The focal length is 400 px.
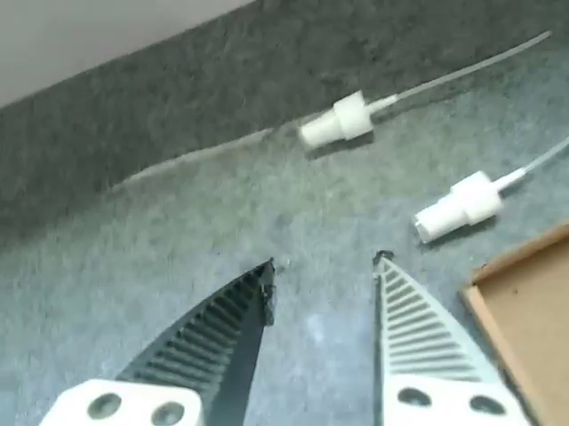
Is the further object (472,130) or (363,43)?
(363,43)

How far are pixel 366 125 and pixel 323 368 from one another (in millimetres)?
138

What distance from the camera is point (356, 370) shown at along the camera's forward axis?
0.219m

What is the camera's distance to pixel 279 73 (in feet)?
0.863

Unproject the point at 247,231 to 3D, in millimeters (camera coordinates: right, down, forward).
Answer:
(-23, 11, 252)

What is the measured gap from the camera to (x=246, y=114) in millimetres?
266

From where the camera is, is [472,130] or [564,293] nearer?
[564,293]

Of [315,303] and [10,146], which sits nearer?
[315,303]

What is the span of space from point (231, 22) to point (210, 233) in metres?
0.148

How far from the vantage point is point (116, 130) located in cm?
29.5

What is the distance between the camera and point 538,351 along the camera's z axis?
0.195 m

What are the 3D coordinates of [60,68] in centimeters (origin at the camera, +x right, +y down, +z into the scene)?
(-17.1, -11.1, 30.9)

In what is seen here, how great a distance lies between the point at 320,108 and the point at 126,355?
20.3 cm

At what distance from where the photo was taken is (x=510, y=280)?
0.204 meters

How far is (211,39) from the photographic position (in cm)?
28.3

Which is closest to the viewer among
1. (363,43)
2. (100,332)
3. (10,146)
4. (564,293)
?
(564,293)

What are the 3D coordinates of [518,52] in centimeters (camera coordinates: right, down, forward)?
(12.9, -8.9, 22.2)

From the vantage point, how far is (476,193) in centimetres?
20.2

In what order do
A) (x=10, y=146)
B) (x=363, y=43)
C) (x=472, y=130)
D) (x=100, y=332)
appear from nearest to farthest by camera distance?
(x=472, y=130), (x=363, y=43), (x=100, y=332), (x=10, y=146)

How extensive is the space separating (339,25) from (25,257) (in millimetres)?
280

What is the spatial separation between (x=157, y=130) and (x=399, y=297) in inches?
8.99

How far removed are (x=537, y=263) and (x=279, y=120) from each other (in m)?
0.165

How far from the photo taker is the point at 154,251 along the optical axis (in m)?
0.270
